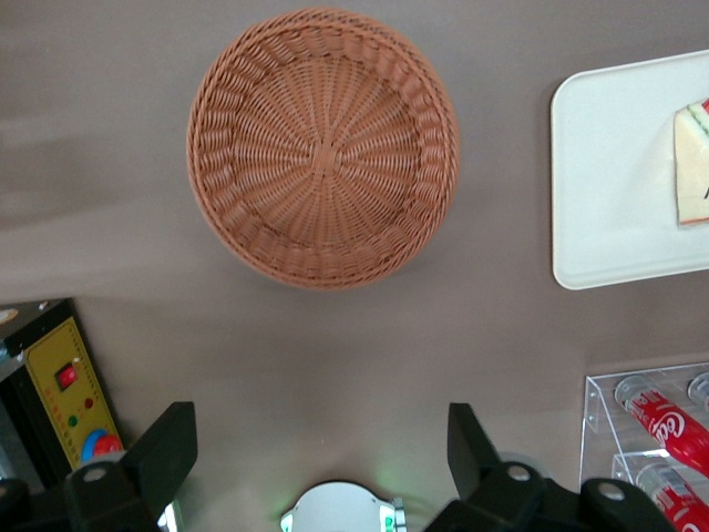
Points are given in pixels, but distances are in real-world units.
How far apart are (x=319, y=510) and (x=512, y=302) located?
41.8 centimetres

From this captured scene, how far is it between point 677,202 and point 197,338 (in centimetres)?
65.4

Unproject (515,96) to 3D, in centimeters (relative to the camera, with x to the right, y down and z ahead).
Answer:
(18.3, -20.2, 49.4)

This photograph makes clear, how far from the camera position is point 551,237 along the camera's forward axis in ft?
1.81

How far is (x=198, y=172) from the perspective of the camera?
46.8cm

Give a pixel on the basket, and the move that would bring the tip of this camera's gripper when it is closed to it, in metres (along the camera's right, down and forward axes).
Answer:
(322, 147), offset (-0.028, -0.197, 0.338)

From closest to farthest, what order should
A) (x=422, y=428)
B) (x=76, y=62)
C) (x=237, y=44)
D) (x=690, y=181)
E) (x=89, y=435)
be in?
(x=237, y=44), (x=76, y=62), (x=690, y=181), (x=89, y=435), (x=422, y=428)

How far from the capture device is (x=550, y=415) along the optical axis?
25.59 inches

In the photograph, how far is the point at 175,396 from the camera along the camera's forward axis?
24.81 inches

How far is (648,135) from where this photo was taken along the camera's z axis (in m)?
0.51

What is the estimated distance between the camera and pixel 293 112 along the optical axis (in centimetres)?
48.8

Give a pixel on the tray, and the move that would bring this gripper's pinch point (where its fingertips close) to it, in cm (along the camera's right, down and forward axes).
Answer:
(609,166), offset (32.0, -18.1, 35.8)

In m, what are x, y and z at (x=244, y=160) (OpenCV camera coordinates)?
(-0.133, -0.131, 0.505)

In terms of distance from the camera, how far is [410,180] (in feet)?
1.68

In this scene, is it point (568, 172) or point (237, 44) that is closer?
point (237, 44)

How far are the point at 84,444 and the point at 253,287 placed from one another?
0.978ft

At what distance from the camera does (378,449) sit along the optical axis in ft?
2.19

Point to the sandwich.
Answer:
[692,166]

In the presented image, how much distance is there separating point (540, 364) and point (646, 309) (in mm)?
161

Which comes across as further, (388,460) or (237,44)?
(388,460)
